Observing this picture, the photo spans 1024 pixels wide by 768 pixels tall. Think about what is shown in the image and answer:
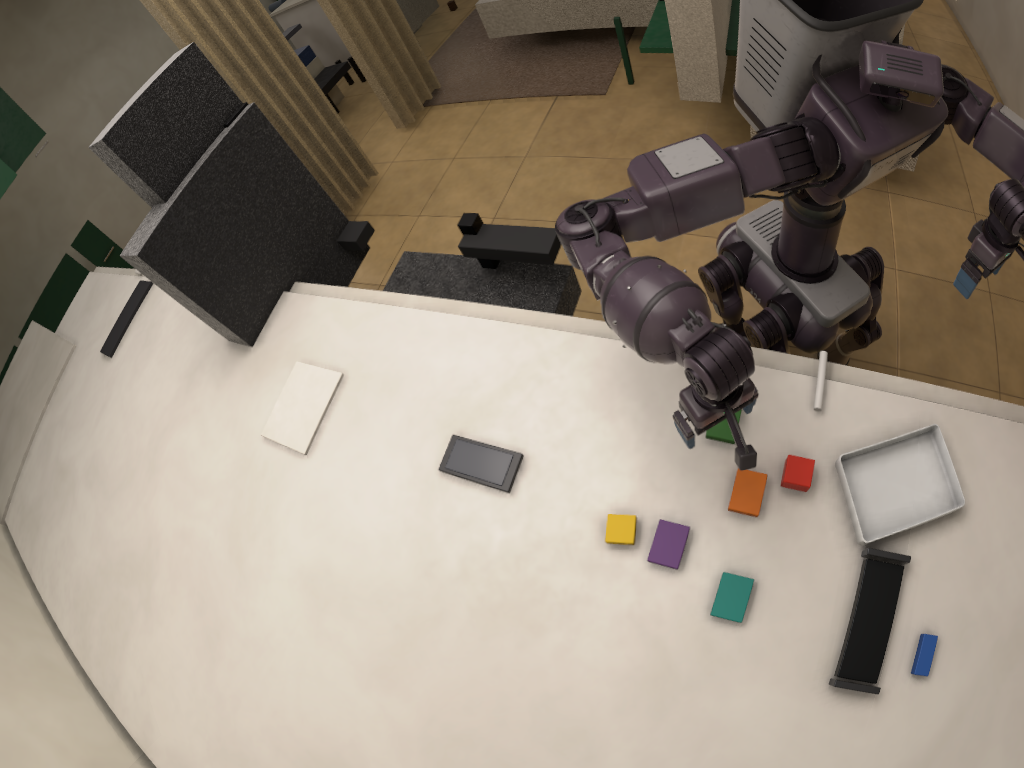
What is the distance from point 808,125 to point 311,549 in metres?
1.282

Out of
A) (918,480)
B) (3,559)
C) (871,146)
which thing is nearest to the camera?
(871,146)

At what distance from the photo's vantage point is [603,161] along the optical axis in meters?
2.497

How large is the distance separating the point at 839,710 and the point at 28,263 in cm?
564.1

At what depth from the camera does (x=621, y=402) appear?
3.193 ft

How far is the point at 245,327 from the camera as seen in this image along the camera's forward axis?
4.507 ft

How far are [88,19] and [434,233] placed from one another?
4.371m

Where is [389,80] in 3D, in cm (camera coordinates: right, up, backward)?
(-77.8, 192.8, -285.0)

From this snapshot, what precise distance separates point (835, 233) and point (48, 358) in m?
3.530

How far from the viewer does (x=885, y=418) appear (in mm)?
782

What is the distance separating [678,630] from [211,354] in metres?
1.517

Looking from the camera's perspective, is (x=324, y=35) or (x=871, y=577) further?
(x=324, y=35)

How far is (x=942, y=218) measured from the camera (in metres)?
1.733

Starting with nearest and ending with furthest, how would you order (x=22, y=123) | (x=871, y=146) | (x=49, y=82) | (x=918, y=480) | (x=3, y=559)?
(x=871, y=146) < (x=918, y=480) < (x=3, y=559) < (x=22, y=123) < (x=49, y=82)

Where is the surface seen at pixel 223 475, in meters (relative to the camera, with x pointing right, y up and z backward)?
(-0.772, -0.245, -1.229)

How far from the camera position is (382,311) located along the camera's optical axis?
1.287m

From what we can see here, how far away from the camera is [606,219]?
0.772m

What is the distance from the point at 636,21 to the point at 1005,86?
2.472 meters

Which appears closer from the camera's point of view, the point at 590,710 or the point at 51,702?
the point at 590,710

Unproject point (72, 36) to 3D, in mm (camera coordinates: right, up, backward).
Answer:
(-4003, 3165, -2736)

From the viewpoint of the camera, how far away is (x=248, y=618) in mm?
1015

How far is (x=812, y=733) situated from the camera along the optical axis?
0.601m

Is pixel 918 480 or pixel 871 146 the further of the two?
pixel 918 480
